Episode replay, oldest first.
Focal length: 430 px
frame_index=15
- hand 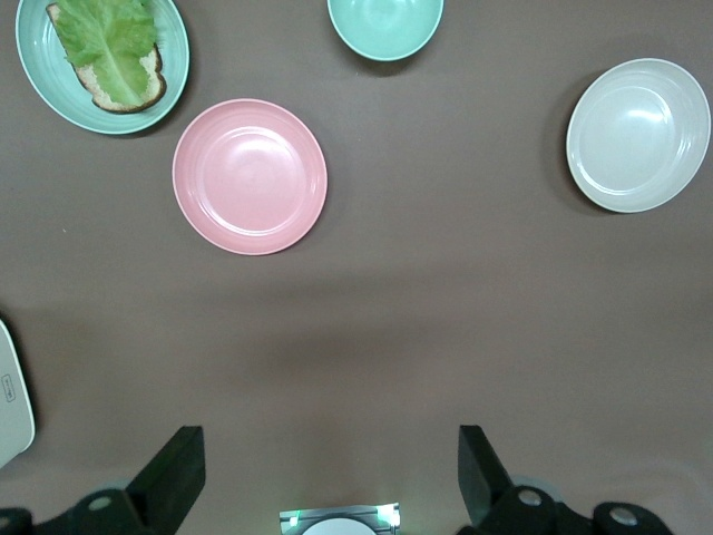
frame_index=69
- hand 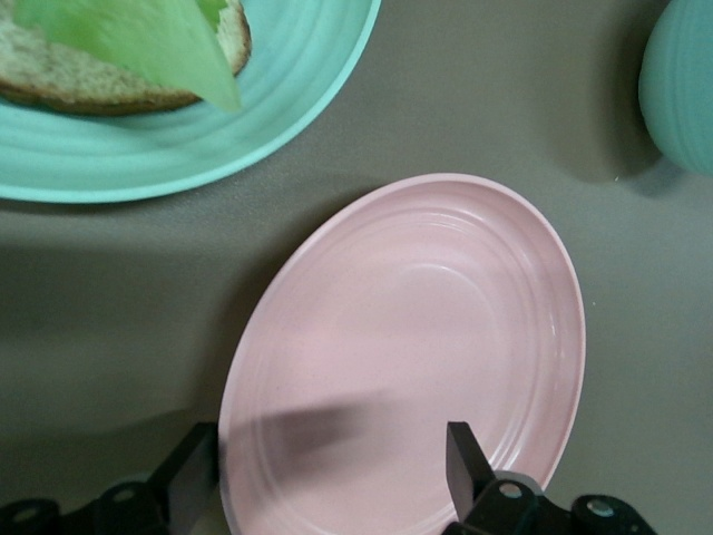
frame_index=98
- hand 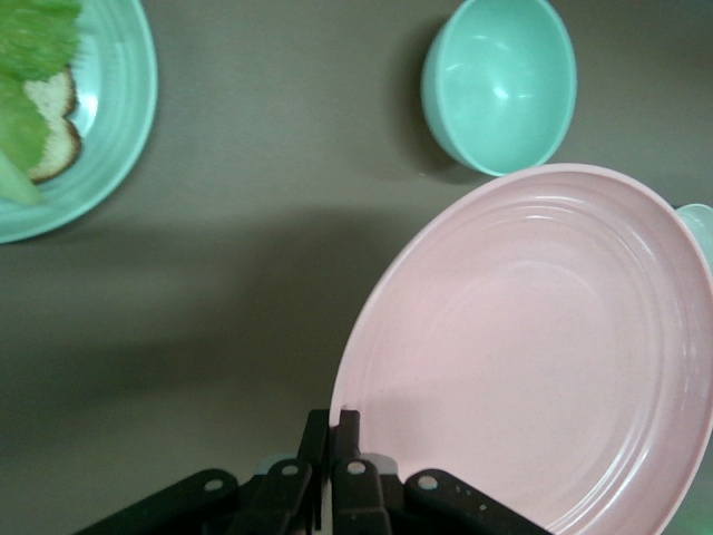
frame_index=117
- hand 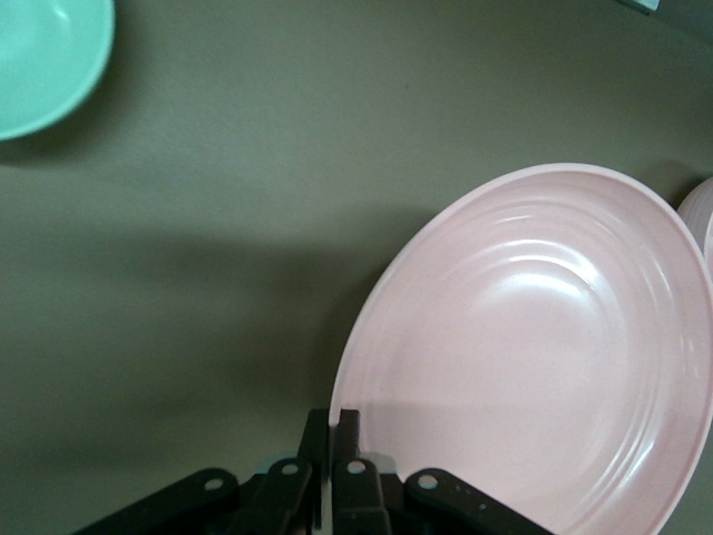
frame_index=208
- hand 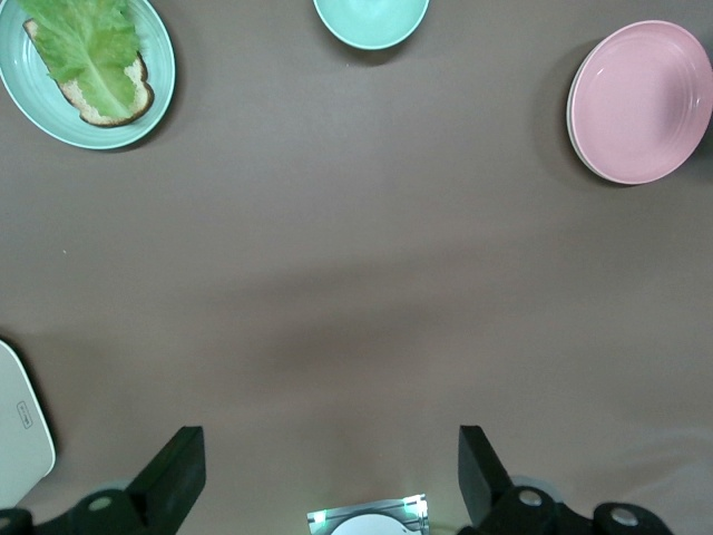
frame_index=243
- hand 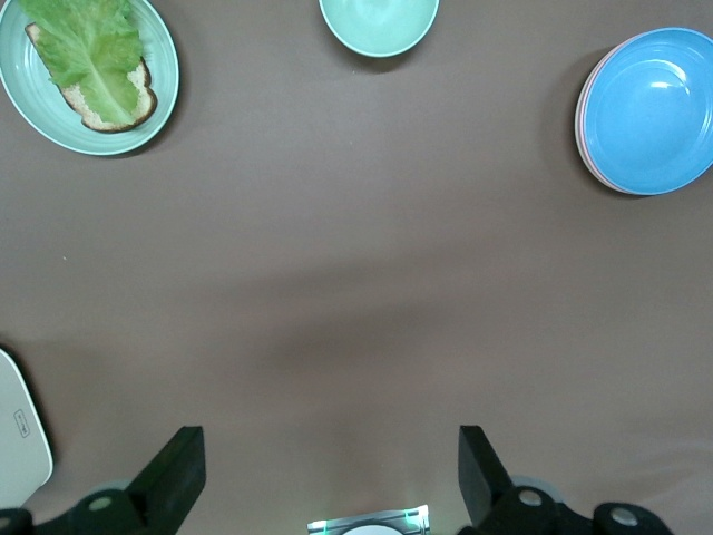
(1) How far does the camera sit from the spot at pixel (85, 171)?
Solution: 0.541 m
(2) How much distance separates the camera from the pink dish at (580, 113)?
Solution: 0.542 m
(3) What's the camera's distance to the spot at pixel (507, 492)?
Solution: 0.110 m
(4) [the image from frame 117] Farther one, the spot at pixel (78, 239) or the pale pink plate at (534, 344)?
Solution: the spot at pixel (78, 239)
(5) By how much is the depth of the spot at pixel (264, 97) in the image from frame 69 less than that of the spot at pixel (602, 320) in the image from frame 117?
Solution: 0.042 m
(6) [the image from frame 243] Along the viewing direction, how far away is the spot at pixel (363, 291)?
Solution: 0.599 m
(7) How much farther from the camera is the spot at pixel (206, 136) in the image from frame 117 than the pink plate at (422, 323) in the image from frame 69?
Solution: 0.068 m
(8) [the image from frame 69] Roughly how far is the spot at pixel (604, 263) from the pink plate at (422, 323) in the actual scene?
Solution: 0.153 m
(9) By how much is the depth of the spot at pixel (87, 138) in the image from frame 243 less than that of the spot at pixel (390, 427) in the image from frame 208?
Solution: 0.142 m
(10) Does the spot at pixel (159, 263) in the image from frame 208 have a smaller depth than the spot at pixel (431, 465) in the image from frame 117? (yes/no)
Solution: no
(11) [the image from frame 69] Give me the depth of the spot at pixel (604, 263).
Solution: 0.282 m
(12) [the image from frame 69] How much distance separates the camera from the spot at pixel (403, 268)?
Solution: 0.196 m
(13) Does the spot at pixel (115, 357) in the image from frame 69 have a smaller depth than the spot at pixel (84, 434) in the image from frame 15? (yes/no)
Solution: yes
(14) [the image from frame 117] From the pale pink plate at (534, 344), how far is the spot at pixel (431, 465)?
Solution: 0.067 m
